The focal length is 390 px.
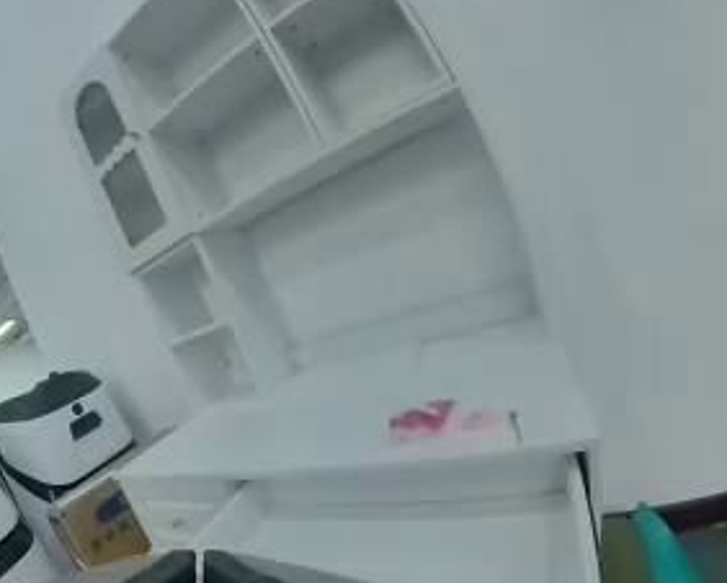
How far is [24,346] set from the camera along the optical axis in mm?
3530

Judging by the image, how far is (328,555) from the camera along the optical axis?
54.2cm

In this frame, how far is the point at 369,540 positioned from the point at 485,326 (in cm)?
65.4

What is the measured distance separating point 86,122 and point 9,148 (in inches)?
42.68

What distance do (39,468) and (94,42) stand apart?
5.672 feet

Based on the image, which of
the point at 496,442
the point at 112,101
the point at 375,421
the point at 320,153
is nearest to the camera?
the point at 496,442

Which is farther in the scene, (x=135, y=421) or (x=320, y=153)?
(x=135, y=421)

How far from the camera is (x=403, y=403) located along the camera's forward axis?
2.457 feet

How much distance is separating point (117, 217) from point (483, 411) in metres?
1.086

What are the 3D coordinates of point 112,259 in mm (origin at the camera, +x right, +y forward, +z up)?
(-1020, 1403, 171)

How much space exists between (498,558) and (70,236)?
75.03 inches

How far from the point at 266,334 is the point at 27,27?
1.905 meters

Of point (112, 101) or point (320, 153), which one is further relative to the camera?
point (112, 101)

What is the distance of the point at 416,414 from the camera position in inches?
23.90

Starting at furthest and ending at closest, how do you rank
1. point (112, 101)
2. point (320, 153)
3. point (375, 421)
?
point (112, 101), point (320, 153), point (375, 421)

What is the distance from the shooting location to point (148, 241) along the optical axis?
1.005 meters

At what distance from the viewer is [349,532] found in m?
0.591

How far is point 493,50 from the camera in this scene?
0.740 meters

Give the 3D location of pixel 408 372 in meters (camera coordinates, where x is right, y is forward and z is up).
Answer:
(0.106, 0.912, -0.180)

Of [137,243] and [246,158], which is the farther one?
[246,158]

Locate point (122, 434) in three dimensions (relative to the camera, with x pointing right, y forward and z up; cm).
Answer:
(-100.8, 137.8, -61.9)

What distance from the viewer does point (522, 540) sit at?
49.3 cm

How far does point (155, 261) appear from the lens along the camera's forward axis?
40.62 inches
